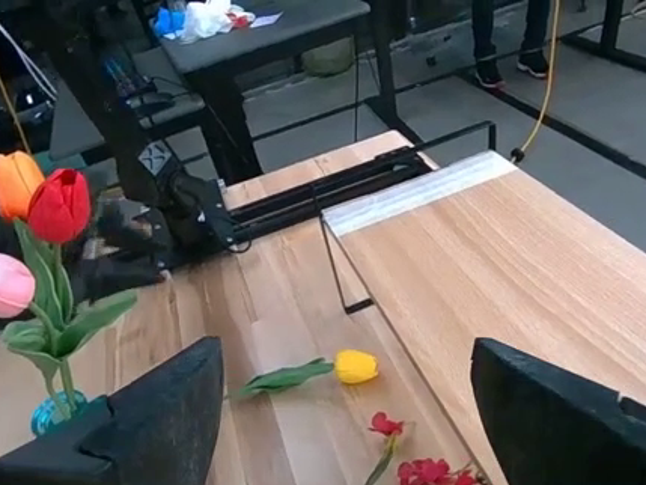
How much left-right adjustment before the fingers are lined up with the orange tulip seen at (17,173), in inches?

Left 7.5 inches.

how far ahead of the gripper tips is the red tulip seen at (60,210) along its axis
In inches, please.

7.0 inches.

what's the side-to-side gap from the fingers to the red tulip seen at (60,210)
In inches, please.

Left 6.0 inches.

what is distance of the orange tulip seen at (17,173) to the camera
In inches, please.

11.8 inches.

Quick one: fingertip distance to the yellow tulip seen at (354,366), in inches?

15.7 inches.

Relative to the claw's center line in the wrist camera, how far up or down is the orange tulip seen at (17,173), in inches?

Up 0.3 inches.

